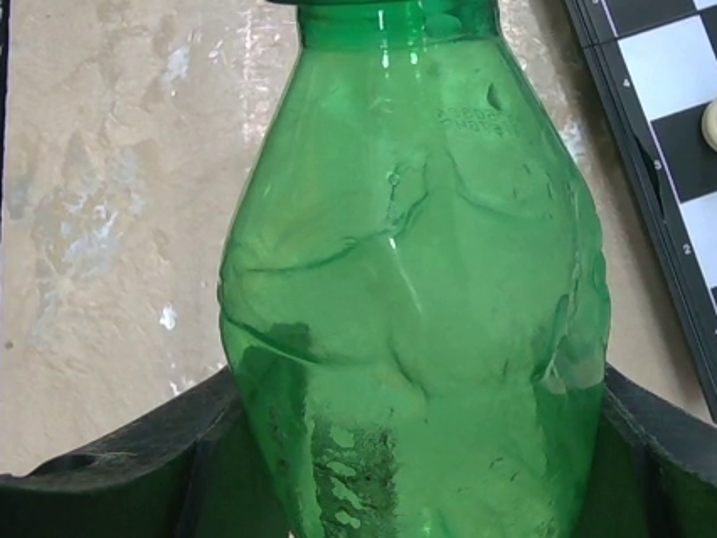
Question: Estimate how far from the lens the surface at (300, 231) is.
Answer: About 8.2 cm from the camera.

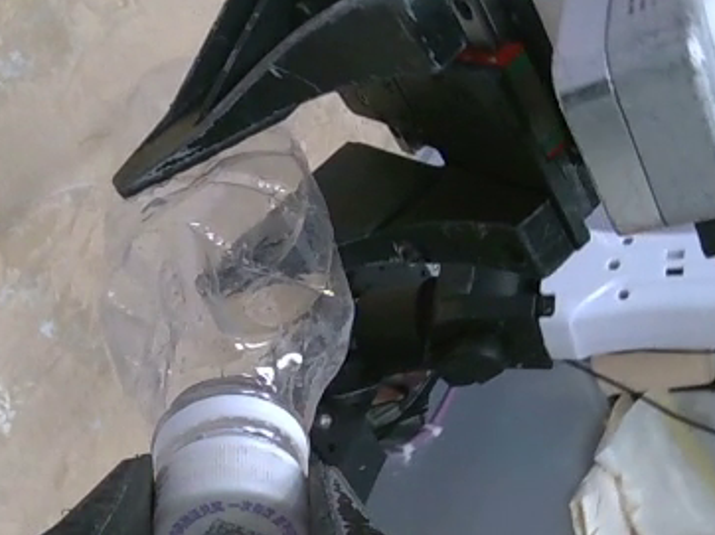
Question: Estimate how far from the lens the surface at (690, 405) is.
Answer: About 91.0 cm from the camera.

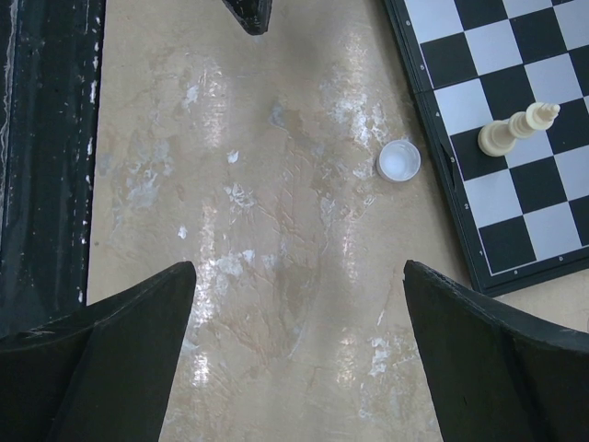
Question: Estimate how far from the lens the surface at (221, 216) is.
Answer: About 28.0 cm from the camera.

